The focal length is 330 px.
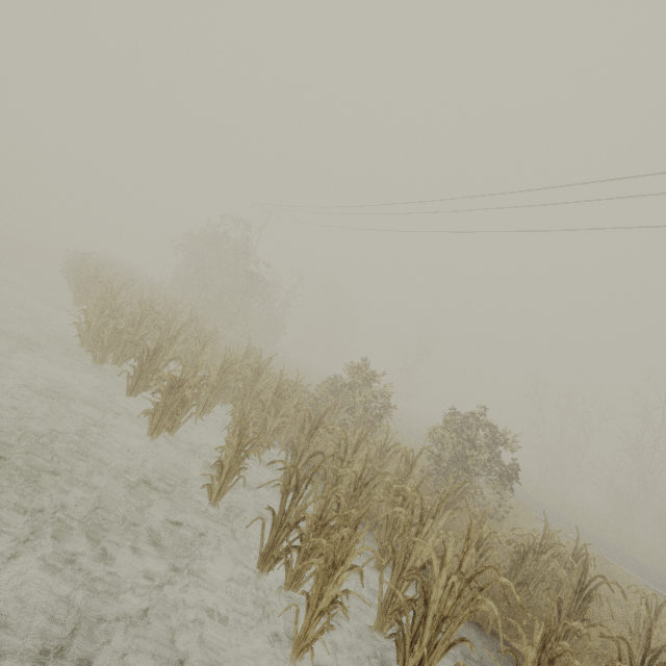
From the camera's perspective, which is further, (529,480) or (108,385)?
(529,480)

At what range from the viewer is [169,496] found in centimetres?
456

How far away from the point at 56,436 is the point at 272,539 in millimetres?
3438

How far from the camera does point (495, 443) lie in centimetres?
966

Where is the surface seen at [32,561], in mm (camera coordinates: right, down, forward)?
(-2583, 1965, 2865)

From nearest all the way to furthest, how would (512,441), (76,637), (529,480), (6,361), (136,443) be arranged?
1. (76,637)
2. (136,443)
3. (6,361)
4. (512,441)
5. (529,480)

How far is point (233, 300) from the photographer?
21.3 m

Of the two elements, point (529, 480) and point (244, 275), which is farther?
point (529, 480)

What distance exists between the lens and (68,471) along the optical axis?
4.12 meters

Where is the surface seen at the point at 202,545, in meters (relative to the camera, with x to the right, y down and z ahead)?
(-1.56, 2.54, 3.98)

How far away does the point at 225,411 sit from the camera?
359 inches

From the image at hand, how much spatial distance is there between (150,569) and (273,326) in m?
23.6

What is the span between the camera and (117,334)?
7746 millimetres

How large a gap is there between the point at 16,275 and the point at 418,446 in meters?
18.7

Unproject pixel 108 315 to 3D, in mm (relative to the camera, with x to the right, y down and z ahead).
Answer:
(-5814, -445, 8633)

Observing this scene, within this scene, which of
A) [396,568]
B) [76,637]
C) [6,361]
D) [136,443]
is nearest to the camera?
[76,637]

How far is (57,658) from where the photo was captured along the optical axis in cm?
230

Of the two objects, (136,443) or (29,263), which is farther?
(29,263)

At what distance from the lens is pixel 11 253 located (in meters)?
18.5

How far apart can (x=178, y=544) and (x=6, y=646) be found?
1666mm

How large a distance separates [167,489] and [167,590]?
1.70 meters
